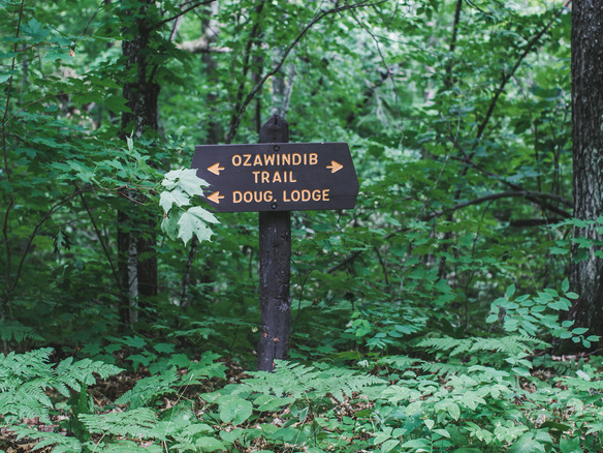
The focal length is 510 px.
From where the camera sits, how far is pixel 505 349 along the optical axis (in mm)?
2755

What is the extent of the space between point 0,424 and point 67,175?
135cm

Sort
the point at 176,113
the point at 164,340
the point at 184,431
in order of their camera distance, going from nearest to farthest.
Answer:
the point at 184,431
the point at 164,340
the point at 176,113

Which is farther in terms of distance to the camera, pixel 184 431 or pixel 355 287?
pixel 355 287

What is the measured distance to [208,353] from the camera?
122 inches

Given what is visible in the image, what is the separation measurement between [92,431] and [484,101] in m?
5.73

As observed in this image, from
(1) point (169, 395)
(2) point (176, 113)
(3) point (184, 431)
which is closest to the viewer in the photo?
(3) point (184, 431)

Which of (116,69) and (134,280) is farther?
(134,280)

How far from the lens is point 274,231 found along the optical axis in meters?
3.19

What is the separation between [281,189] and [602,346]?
9.02 ft

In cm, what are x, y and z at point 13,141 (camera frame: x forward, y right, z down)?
(363, -209, -62)

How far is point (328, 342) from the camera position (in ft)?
13.5

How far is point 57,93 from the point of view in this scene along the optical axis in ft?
9.52

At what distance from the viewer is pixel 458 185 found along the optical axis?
18.0 ft

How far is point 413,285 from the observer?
4273mm

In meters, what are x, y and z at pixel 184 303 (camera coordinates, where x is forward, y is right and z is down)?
(4.54, -1.05, 0.69)

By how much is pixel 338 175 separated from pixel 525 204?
253 inches

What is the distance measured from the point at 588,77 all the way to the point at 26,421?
15.3ft

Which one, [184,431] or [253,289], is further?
[253,289]

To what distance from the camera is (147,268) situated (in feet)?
16.3

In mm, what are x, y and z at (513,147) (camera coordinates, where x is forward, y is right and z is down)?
(6777, 2777, -1036)

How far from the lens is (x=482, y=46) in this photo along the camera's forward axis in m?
5.84

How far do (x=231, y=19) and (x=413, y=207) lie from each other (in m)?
2.89
